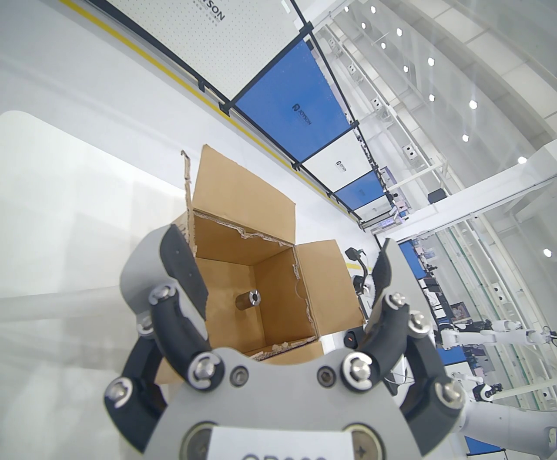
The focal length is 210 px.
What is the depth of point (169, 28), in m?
1.617
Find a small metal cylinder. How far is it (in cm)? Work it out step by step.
Pixel: (250, 299)
Opposite edges: (235, 304), (260, 295)
Span in pixels = √((260 − 235)² + (304 − 295)²) = 27 px
Real span ≈ 6.5 cm
Distance = focal length × real span / span in pixels = 210 × 6.5 / 27 = 50.6 cm
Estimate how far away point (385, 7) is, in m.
4.869
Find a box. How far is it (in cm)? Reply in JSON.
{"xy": [244, 222], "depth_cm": 41.7}
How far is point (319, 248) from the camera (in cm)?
55.5
